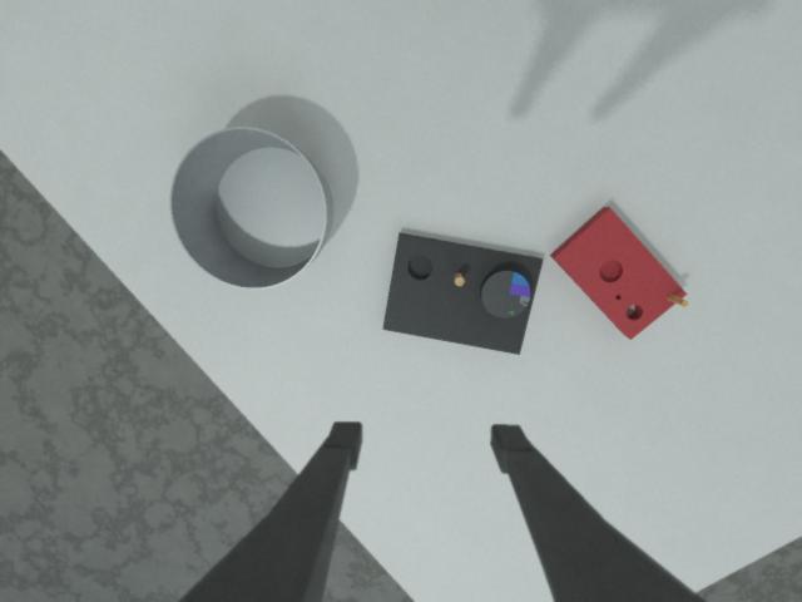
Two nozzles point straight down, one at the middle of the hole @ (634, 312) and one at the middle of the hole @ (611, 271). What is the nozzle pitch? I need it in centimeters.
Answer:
Approximately 4.0 centimeters.
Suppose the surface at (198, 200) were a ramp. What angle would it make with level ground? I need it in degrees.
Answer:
Approximately 82°.
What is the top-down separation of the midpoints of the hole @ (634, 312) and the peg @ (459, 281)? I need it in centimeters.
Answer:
Approximately 14.5 centimeters.
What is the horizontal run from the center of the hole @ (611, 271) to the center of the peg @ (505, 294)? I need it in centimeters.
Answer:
Approximately 8.5 centimeters.
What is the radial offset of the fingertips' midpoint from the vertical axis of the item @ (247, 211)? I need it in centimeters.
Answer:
Approximately 14.3 centimeters.
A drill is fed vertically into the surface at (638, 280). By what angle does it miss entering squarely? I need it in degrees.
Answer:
Approximately 0°.
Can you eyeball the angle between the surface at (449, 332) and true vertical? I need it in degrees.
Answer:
Approximately 90°.
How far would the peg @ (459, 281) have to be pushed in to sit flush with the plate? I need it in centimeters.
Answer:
Approximately 1.9 centimeters.
